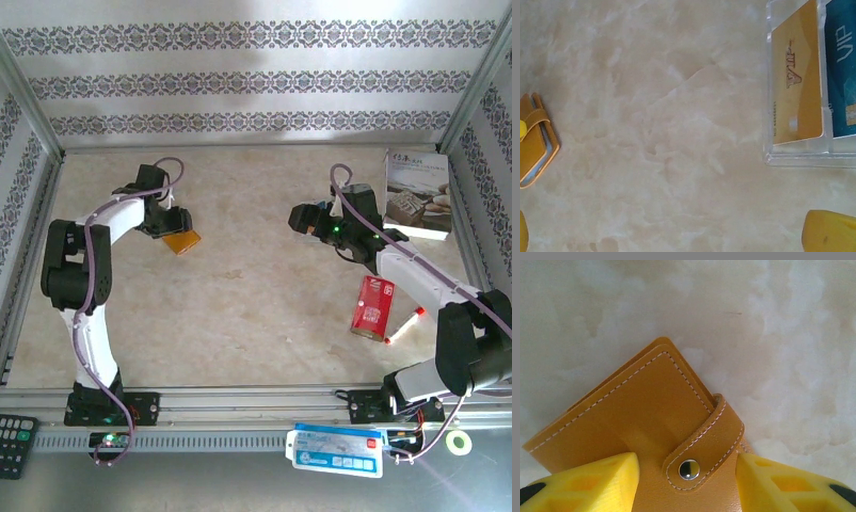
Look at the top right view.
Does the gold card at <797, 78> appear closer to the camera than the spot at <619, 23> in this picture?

Yes.

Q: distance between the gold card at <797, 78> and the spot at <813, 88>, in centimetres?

1.9 centimetres.

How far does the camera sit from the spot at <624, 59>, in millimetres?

326 millimetres.

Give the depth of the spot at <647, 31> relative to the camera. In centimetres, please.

31.5 centimetres.

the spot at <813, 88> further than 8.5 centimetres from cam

Yes.

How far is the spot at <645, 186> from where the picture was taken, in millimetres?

281 millimetres.

